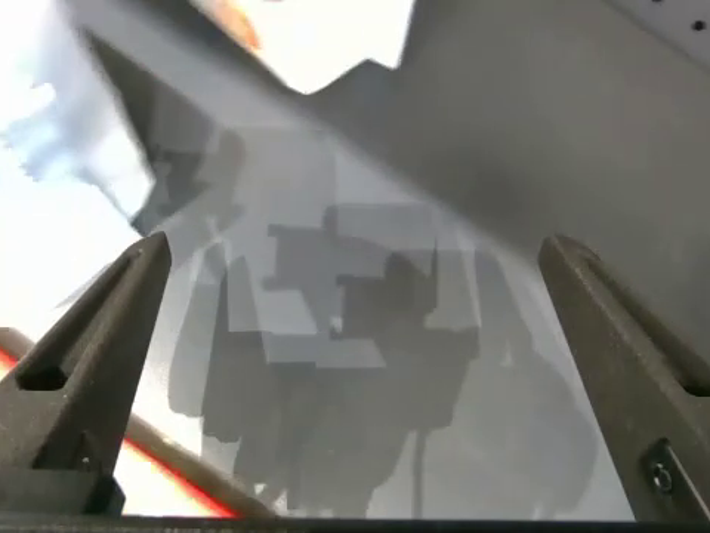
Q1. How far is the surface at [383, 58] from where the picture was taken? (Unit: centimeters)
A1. 21.4 cm

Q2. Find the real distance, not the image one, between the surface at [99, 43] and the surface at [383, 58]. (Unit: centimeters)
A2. 12.0 cm

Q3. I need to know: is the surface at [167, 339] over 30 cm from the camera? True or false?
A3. false

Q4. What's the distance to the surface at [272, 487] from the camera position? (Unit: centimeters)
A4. 15.8 cm

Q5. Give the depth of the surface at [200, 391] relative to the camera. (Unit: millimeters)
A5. 160 mm

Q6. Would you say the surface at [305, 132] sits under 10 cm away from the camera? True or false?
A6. false

